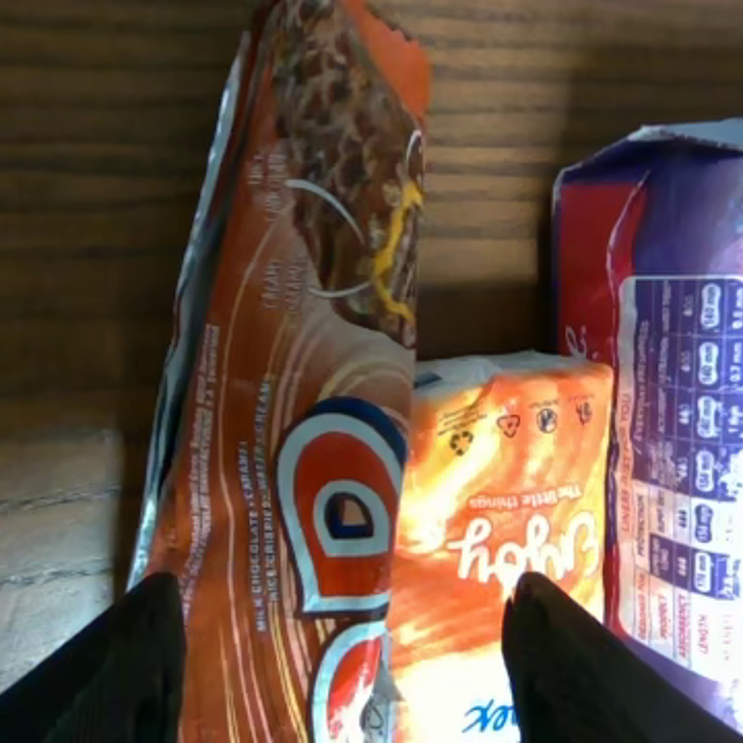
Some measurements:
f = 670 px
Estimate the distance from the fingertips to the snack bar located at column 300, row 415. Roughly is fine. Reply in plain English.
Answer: The snack bar located at column 300, row 415 is 3 cm away.
